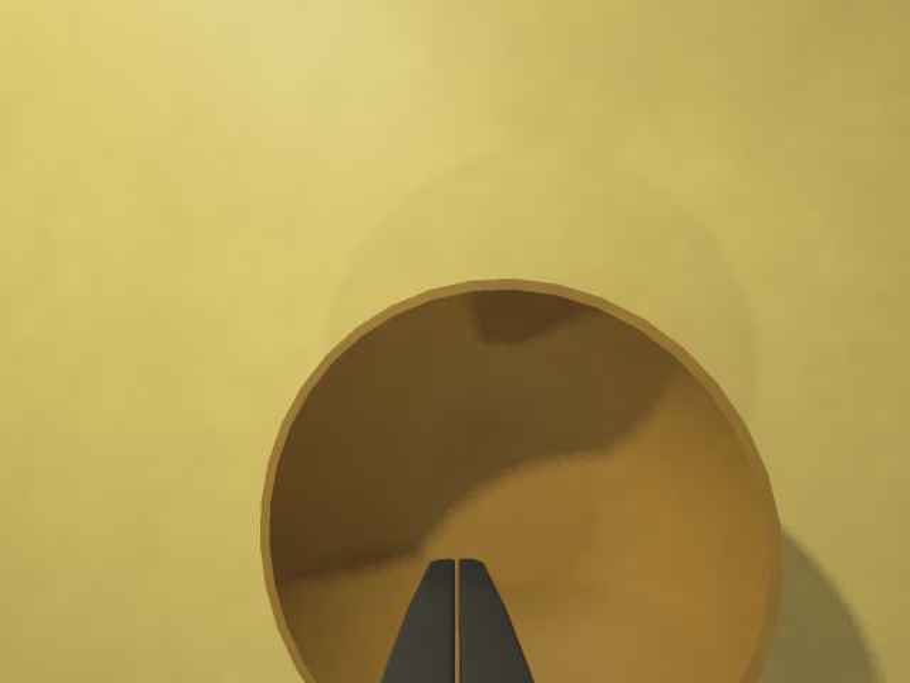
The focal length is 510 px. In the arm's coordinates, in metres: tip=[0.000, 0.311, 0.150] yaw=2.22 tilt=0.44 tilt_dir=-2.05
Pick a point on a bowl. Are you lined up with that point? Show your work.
Bowl: pixel (525, 485)
Spot straight below the gripper: (489, 504)
Offset right in the image: about 0.012 m
Offset up in the image: about 0.007 m
Image right, in the arm's axes = (cos(yaw), sin(yaw)) = (cos(2.22), sin(2.22)) = (-0.605, 0.797)
Image up, in the arm's axes = (-sin(yaw), cos(yaw)) = (-0.797, -0.605)
Move = offset right * image right + offset up * image up = 0.012 * (-0.605, 0.797) + 0.007 * (-0.797, -0.605) = (-0.013, 0.005) m
Goal = tip + move = (0.000, 0.311) + (-0.013, 0.005) = (-0.013, 0.316) m
Distance to move = sqrt((-0.013)^2 + 0.005^2) = 0.014 m
Lined up (within 0.02 m)? 0.014 < 0.02, so yes
